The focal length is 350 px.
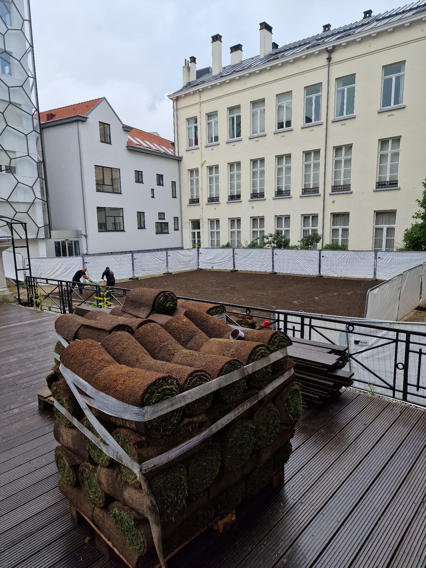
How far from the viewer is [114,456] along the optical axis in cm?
198

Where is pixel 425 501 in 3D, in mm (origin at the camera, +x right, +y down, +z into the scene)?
(1632, 1673, 2662)

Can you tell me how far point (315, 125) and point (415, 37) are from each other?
699 centimetres

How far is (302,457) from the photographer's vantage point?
10.6 ft

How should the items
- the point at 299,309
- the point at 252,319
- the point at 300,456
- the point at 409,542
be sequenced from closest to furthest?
the point at 409,542
the point at 300,456
the point at 252,319
the point at 299,309

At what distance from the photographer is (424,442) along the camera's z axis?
11.1ft

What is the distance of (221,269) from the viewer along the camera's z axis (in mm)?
25734

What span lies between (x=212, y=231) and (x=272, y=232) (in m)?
6.38

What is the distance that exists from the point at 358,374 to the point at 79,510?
18.8 feet

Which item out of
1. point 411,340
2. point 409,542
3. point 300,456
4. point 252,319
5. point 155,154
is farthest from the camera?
point 155,154

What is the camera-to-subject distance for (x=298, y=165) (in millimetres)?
25766

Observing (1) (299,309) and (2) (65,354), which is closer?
(2) (65,354)

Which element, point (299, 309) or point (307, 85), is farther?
point (307, 85)

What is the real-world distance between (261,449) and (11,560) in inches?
70.4

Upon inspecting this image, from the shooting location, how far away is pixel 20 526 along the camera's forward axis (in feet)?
8.24

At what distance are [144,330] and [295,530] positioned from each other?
5.84 ft

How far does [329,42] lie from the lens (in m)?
22.8

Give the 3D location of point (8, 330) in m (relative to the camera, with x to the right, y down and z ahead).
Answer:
(-4.66, 1.05, 7.91)

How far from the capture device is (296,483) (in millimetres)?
2902

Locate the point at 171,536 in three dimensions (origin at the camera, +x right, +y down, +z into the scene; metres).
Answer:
(-0.24, 1.46, 2.01)

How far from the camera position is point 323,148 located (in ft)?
80.6

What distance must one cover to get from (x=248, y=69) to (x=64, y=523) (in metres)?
30.3

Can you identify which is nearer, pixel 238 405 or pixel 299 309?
pixel 238 405
